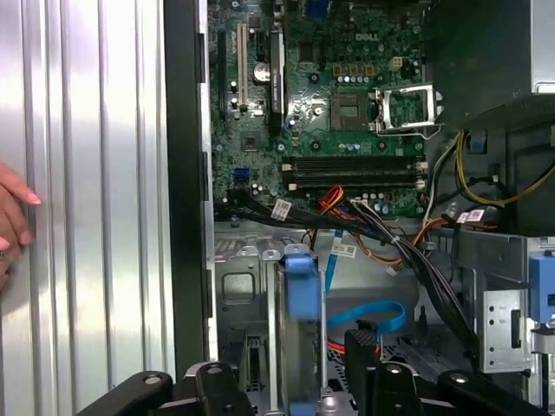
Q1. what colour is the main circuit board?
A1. the circuit board is green.

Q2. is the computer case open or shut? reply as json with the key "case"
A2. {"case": "open"}

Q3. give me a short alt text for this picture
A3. inside of a desktop pc, seen from above

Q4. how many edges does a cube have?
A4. twelve edges

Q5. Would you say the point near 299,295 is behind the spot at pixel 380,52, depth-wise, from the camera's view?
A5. no

